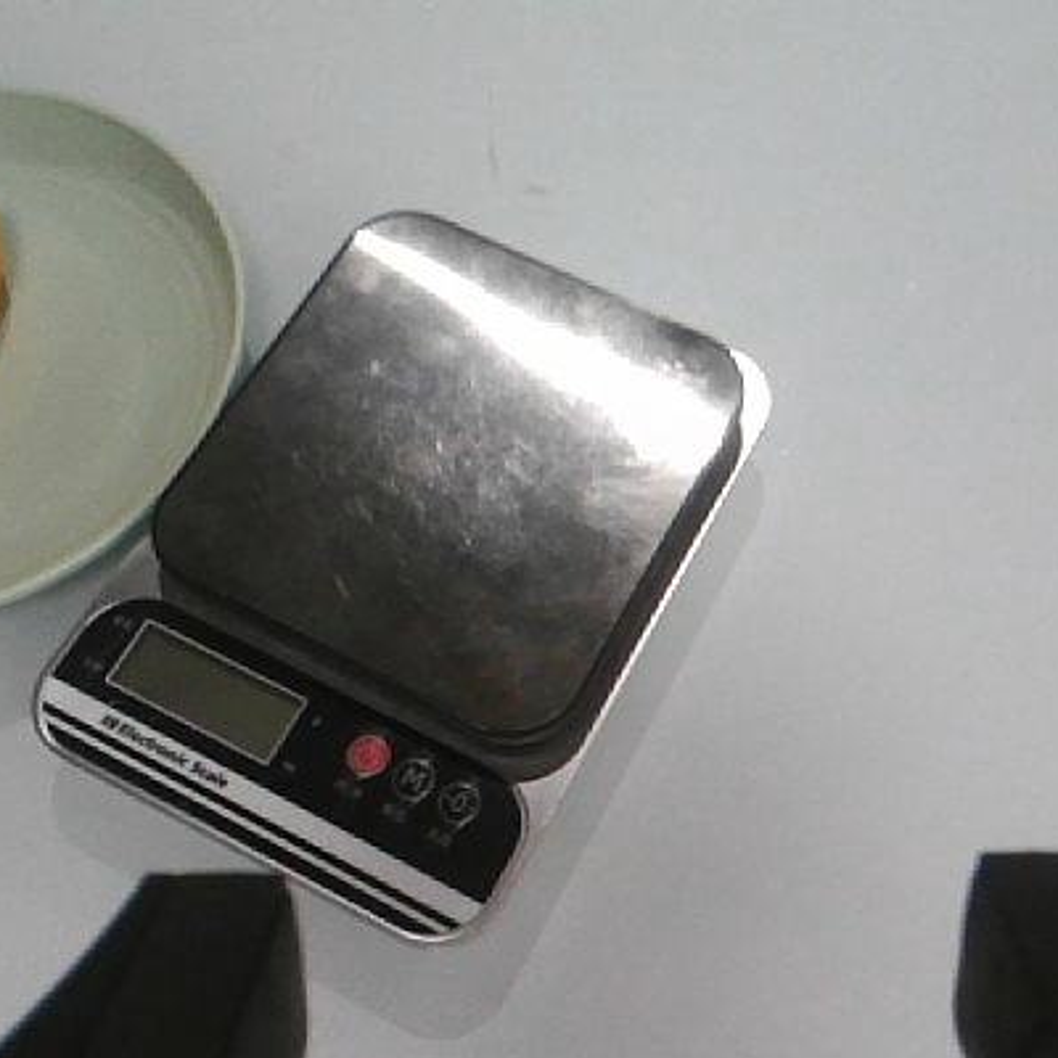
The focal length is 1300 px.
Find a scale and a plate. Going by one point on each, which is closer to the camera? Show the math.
Scale: at (363, 646), depth ~ 35.8 cm
Plate: at (107, 368), depth ~ 42.8 cm
Comparison: 35.8 < 42.8
Closer to the camera: scale
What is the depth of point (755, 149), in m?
0.48
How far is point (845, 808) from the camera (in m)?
0.38
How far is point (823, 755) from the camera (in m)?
0.39
